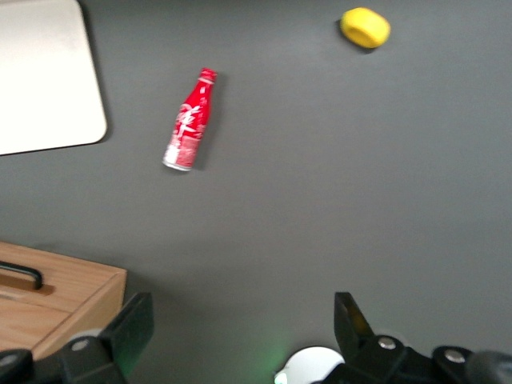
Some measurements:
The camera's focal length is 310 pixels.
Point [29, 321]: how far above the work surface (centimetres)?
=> It's 20.2 cm up.
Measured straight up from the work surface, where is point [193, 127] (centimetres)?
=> It's 4.9 cm up.
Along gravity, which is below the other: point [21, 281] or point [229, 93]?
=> Point [229, 93] is lower.
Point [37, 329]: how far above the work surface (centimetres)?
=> Its height is 21.3 cm.
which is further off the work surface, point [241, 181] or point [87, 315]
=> It's point [87, 315].
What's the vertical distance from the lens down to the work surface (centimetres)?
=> The camera is at 61.4 cm.
